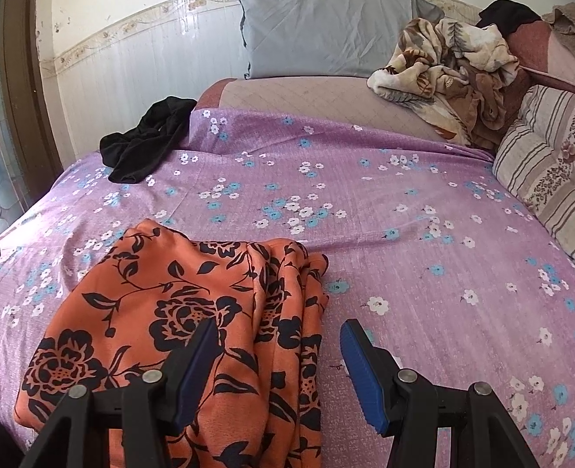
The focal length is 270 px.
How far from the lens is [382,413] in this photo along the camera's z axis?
0.06 m

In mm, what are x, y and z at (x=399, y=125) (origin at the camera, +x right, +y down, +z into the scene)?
(281, -275, 599)

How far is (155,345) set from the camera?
16.7cm

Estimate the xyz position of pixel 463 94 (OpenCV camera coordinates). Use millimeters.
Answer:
(484, -391, 550)

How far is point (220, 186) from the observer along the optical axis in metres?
0.51

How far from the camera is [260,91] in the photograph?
25.52 inches

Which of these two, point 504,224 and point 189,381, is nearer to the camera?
point 189,381

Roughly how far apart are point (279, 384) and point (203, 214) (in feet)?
1.09

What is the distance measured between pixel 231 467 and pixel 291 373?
0.07 m

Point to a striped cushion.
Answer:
(566,179)

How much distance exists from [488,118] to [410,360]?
674 millimetres

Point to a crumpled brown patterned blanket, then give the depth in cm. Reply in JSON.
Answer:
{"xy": [448, 70], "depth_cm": 54.4}

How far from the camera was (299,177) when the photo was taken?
526mm

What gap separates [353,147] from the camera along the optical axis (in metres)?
0.61

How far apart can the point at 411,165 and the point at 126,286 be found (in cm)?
60.8

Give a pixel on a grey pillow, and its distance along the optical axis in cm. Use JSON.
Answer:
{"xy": [325, 28], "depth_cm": 62.3}

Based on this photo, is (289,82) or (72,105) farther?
(72,105)

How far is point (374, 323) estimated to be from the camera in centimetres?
23.9

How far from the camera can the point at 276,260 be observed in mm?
252

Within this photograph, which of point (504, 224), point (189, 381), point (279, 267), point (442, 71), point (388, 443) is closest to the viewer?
point (189, 381)
